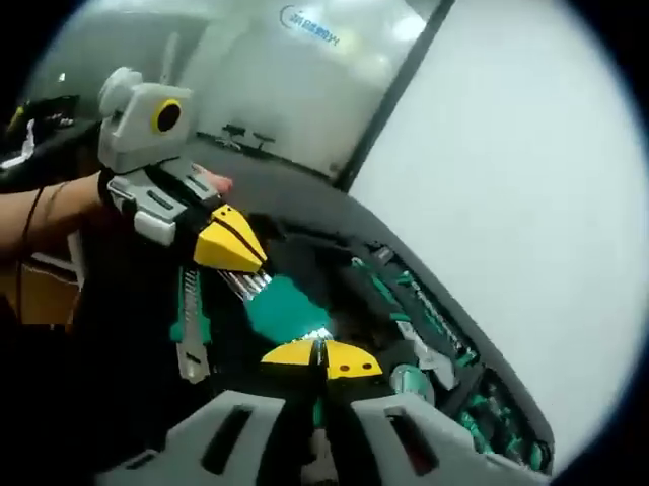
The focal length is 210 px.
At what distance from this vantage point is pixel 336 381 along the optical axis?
0.067 m

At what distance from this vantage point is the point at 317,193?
54.6cm

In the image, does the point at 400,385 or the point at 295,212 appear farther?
the point at 295,212

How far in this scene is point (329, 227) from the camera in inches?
13.96

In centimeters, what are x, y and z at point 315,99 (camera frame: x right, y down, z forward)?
(-2.6, -51.1, 64.7)

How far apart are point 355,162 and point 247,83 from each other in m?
0.537

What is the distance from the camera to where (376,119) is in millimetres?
776

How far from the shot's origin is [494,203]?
426 millimetres

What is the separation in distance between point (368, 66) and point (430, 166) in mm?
474

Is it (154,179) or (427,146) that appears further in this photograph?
(427,146)

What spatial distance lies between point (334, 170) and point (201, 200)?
31.50 inches

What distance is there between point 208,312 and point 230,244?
48mm

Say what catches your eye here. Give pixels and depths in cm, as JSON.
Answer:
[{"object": "open black toolbox", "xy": [426, 334], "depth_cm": 21.4}, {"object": "green holder", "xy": [286, 310], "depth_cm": 14.0}, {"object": "wrench", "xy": [431, 354], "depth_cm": 18.4}]

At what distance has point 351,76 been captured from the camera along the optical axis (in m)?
0.625

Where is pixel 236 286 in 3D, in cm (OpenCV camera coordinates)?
(-6.1, 3.1, 14.0)

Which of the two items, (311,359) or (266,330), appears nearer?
(311,359)

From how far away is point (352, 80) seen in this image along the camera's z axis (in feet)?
2.092

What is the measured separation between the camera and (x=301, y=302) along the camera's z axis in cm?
15.1
